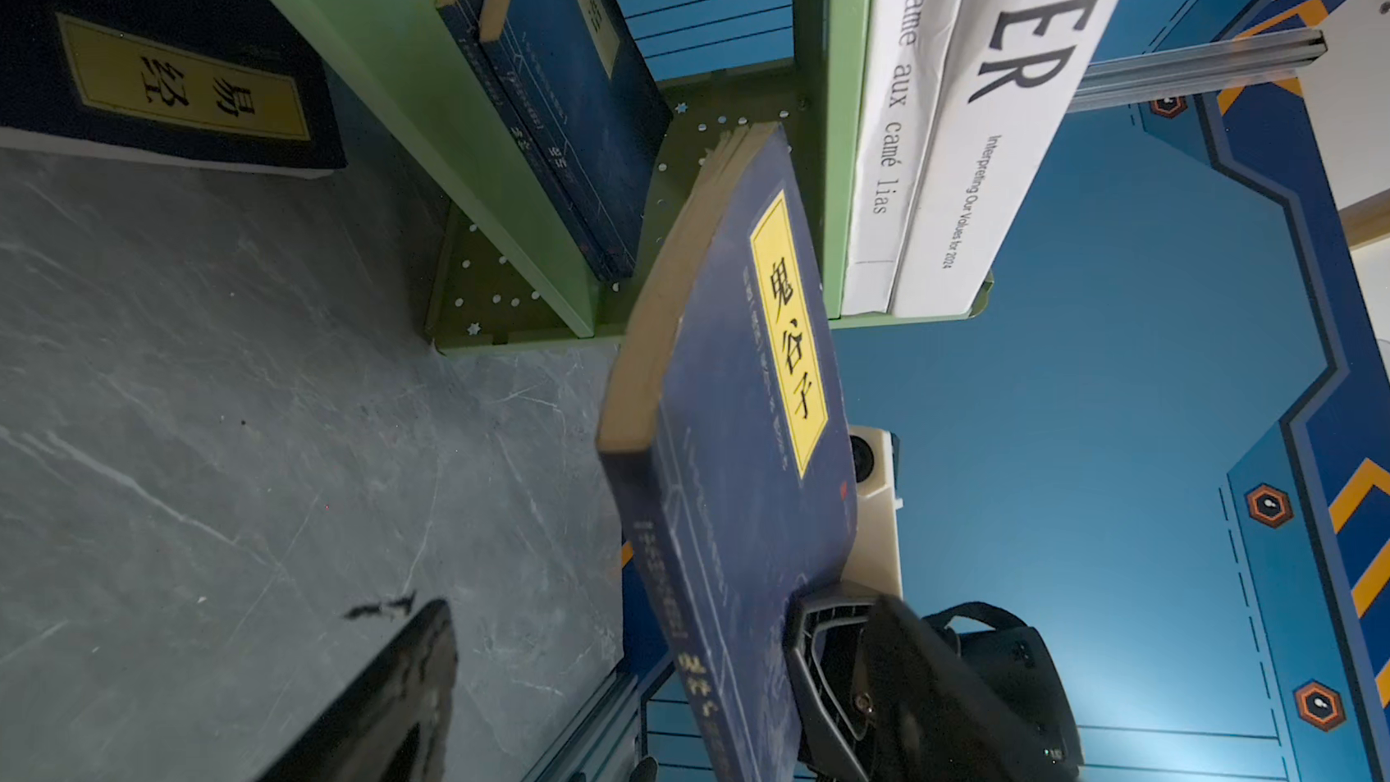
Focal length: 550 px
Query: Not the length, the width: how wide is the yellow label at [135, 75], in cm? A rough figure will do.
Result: approx. 3 centimeters
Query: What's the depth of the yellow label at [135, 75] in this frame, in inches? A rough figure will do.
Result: approx. 8 inches
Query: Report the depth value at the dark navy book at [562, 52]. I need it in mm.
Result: approx. 274 millimeters
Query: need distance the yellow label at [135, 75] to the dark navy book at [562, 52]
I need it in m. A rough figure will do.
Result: approx. 0.17 meters
